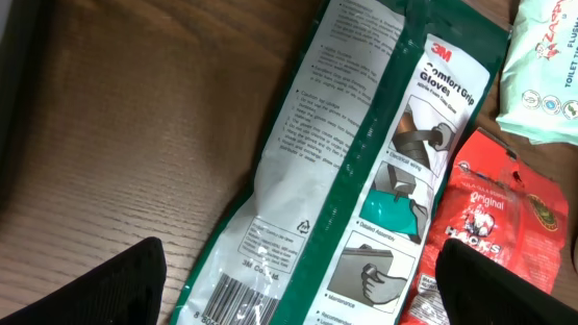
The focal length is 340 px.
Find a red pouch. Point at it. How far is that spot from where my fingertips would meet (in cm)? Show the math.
Where the fingertips would meet: pixel (293, 257), depth ≈ 9.5 cm
Red pouch: pixel (494, 226), depth ≈ 21.6 cm
Ahead = object depth − fingertip depth = 21.6 − 9.5 = 12.1 cm
Right of the fingertips ≈ 12.8 cm
Down from the fingertips ≈ 2.3 cm
Distance = √(ahead² + right² + down²) = √(12.1² + 12.8² + 2.3²) = 17.8 cm
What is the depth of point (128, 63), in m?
0.21
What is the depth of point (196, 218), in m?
0.21
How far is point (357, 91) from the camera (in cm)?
20.3
